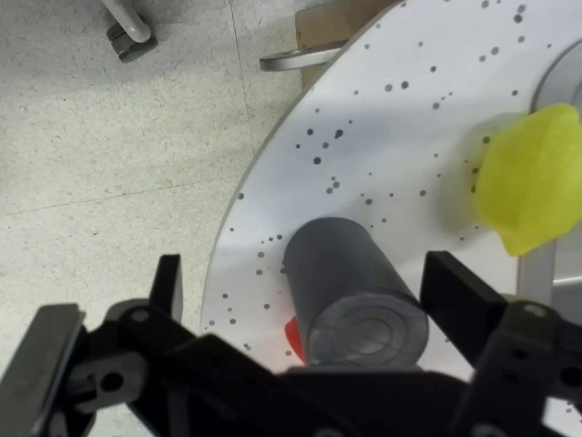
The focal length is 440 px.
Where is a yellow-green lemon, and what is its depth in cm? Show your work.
Pixel: (539, 178)
Opposite edges: (507, 125), (563, 234)
Size in the image = sqrt((563 - 507)**2 + (234 - 125)**2) = 123 px
Actual size ~ 4.6 cm
Distance from the camera = focal length * actual size / size in the image = 440 * 4.6 / 123 = 16.5 cm
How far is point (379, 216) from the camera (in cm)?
20.5
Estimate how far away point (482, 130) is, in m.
0.188
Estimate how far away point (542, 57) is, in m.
0.176
